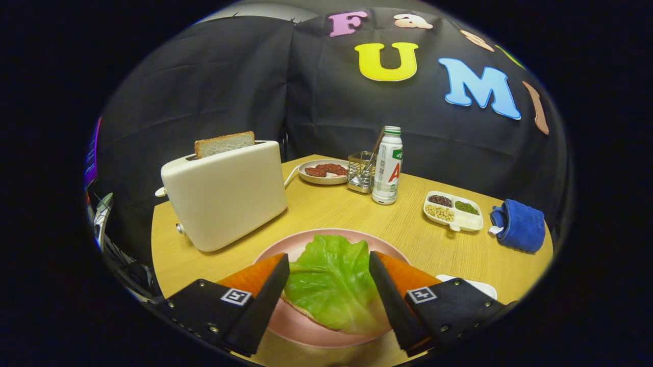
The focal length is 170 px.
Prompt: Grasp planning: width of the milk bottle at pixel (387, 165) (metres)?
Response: Around 0.056 m.

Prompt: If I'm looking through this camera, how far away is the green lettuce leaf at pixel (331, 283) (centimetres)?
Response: Around 14.3 cm.

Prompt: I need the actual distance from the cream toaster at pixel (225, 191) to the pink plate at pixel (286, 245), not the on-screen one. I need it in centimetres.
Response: Around 13.0 cm.

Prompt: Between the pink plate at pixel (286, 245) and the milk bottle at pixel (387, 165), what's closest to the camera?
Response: The pink plate.

